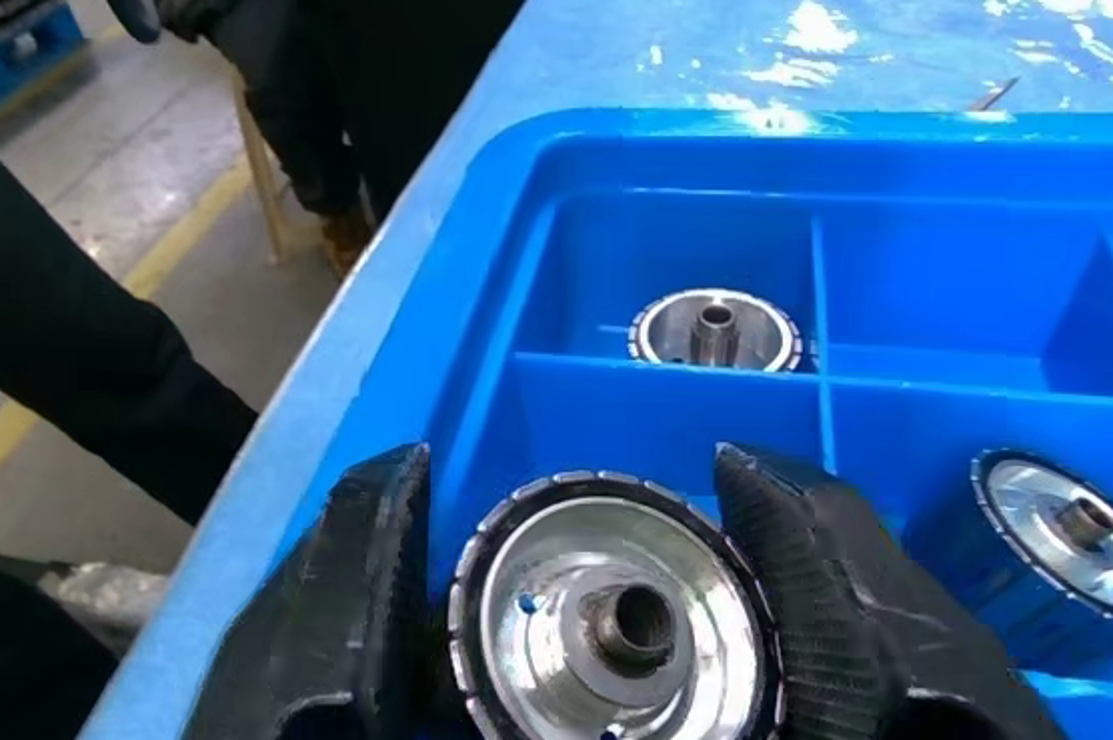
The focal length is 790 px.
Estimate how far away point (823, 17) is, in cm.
33.8
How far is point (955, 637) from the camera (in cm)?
6.3
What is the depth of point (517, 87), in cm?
32.4
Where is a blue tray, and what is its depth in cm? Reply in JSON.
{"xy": [875, 255], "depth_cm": 16.4}
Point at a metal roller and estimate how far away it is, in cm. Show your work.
Location: (611, 651)
Endpoints: (447, 652), (775, 652)
Apparent span = 775 - 447 = 328 px
Actual span ≈ 3.3 cm
Distance from the camera = focal length · actual span / apparent span = 790 · 3.3 / 328 = 7.9 cm
